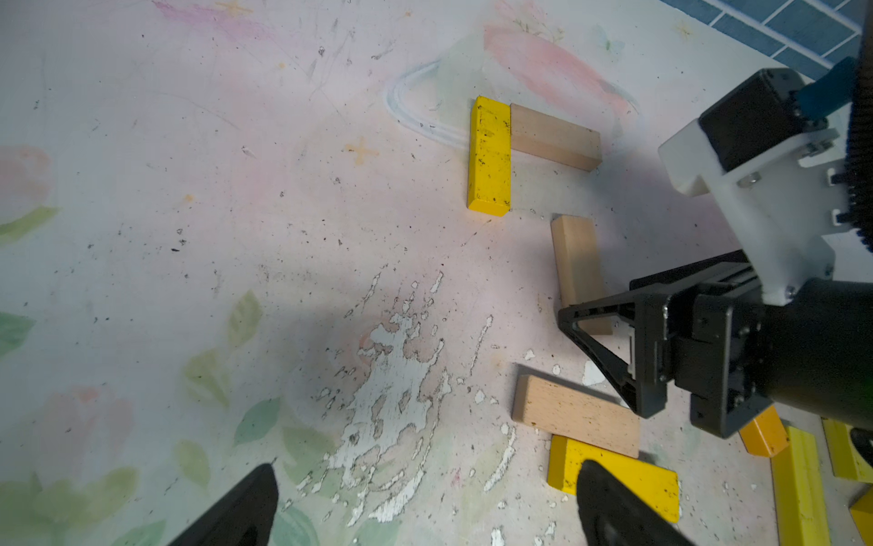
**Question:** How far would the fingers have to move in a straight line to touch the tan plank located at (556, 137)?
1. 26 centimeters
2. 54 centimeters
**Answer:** 1.

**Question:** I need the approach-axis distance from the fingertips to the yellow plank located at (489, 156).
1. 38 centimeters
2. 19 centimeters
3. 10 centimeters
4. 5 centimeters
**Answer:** 2.

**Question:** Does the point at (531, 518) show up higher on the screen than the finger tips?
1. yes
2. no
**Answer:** 2.

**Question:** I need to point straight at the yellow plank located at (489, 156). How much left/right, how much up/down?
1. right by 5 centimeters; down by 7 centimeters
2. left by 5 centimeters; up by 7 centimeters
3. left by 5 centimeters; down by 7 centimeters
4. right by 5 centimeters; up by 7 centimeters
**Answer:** 4.

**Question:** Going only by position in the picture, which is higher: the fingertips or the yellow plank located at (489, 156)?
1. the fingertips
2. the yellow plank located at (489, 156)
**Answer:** 2.

